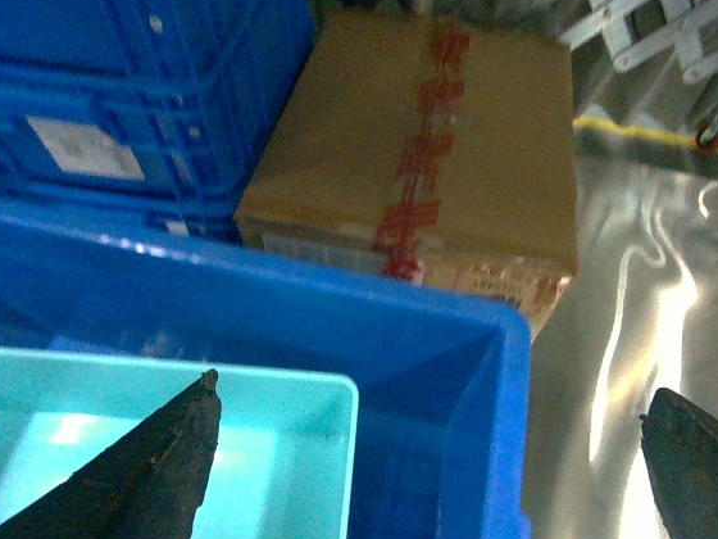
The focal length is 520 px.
**Question:** Which is the more faraway one, pixel 653,434 or pixel 109,144?
**Answer:** pixel 109,144

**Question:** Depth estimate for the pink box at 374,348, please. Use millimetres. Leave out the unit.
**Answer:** Pink box not found

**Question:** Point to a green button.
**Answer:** Can't see any green button

**Question:** Please determine how far apart pixel 149,73 and pixel 13,325 are. Use millimetres. Leave out the unit.
**Answer:** 257

**Question:** At which pixel can you see a brown cardboard box, and how far away, in millimetres?
**Answer:** 414,153, 637 mm

